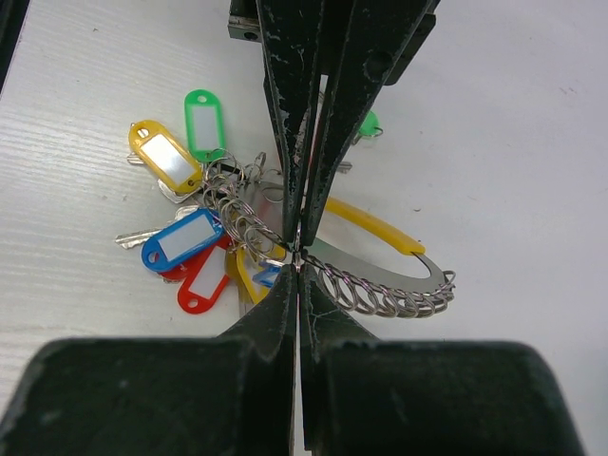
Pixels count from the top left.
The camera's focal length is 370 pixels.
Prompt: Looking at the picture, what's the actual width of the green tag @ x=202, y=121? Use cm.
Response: 2.4

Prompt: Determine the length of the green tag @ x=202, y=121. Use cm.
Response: 4.7

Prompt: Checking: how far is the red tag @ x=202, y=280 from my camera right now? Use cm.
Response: 21.5

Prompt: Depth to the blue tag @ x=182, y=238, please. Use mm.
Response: 207

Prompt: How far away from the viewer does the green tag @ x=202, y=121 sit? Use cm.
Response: 23.0

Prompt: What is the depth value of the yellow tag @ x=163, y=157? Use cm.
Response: 21.5

